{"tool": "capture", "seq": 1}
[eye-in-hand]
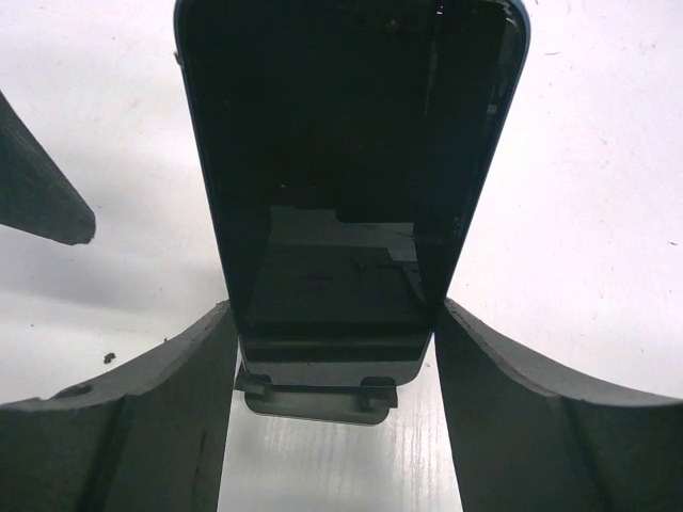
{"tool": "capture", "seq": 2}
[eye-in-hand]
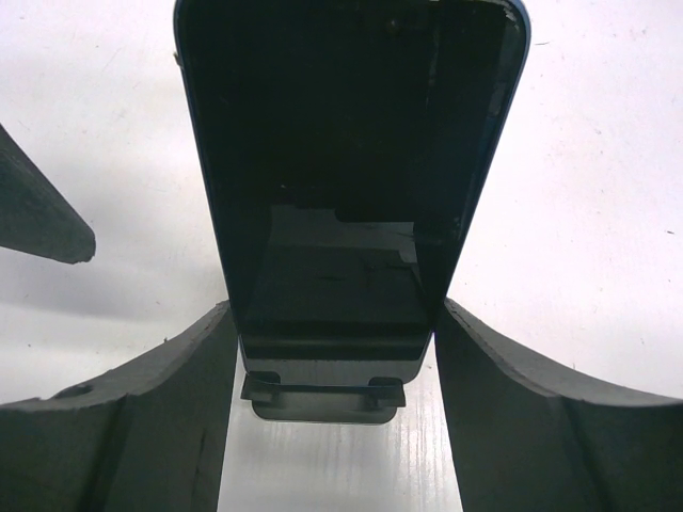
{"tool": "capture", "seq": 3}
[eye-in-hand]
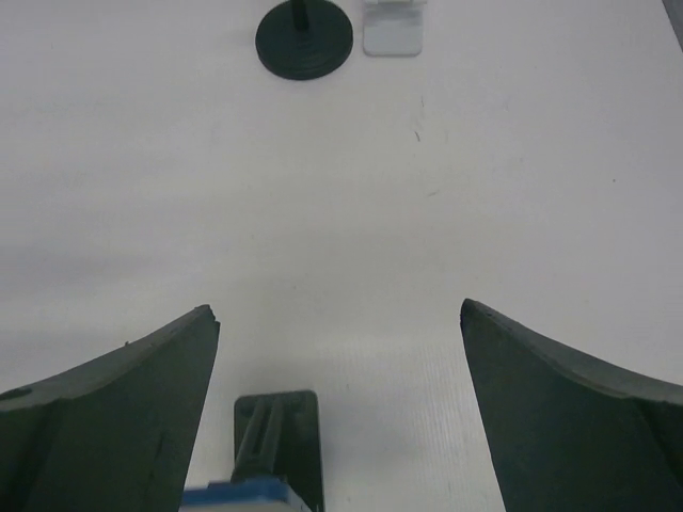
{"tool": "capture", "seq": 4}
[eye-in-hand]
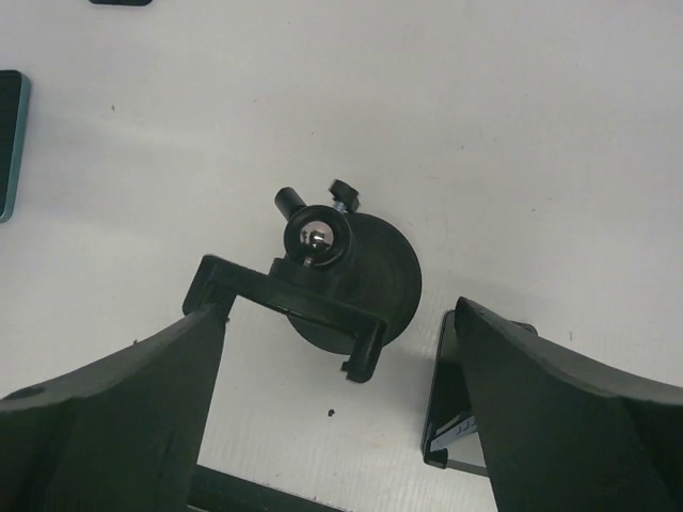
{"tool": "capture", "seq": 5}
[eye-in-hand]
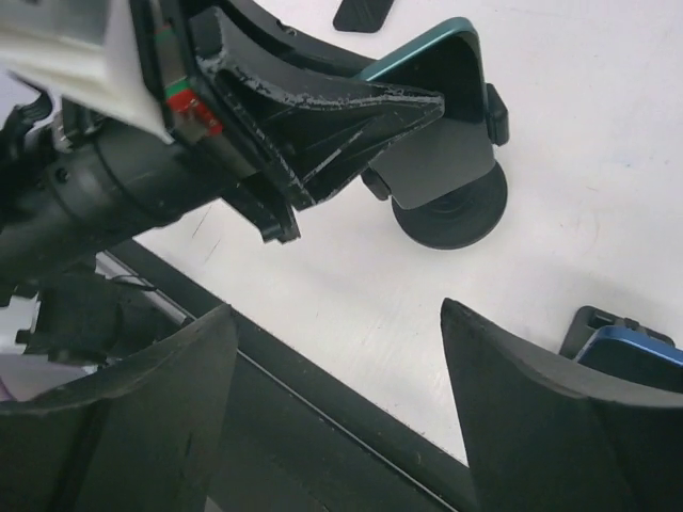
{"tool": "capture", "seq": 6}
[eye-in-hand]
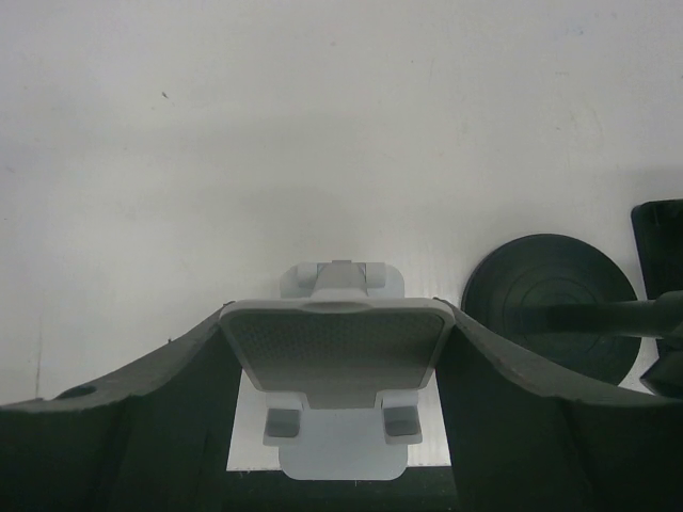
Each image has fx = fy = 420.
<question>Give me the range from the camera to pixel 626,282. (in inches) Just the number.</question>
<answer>10.5</answer>
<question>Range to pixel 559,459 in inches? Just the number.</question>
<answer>2.4</answer>
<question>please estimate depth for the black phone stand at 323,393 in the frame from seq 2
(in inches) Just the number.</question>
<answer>7.1</answer>
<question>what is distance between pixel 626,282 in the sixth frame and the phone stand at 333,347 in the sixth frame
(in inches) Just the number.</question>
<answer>9.2</answer>
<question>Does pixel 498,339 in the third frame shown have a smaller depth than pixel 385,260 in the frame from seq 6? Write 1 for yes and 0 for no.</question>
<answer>1</answer>
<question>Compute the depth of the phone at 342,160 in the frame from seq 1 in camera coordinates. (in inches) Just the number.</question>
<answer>4.1</answer>
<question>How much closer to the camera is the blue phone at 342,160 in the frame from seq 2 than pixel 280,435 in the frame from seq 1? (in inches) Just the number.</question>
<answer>3.7</answer>
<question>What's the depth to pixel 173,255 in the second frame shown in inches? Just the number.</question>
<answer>9.1</answer>
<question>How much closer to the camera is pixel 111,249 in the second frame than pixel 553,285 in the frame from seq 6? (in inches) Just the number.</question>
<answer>1.4</answer>
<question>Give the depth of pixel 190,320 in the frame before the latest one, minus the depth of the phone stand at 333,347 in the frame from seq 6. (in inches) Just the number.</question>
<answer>14.4</answer>
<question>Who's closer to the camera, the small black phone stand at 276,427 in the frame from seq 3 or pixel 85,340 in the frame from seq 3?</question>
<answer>small black phone stand at 276,427 in the frame from seq 3</answer>
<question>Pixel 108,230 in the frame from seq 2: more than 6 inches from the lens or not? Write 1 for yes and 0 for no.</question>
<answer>1</answer>
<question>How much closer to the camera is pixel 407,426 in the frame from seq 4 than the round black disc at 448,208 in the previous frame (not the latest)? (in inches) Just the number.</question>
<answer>3.5</answer>
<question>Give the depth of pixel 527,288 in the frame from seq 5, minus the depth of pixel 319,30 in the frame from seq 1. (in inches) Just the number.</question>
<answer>11.3</answer>
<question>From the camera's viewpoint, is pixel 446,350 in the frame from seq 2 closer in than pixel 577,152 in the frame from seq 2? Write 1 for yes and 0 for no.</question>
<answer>1</answer>
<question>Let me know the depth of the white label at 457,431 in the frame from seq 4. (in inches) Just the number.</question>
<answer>8.3</answer>
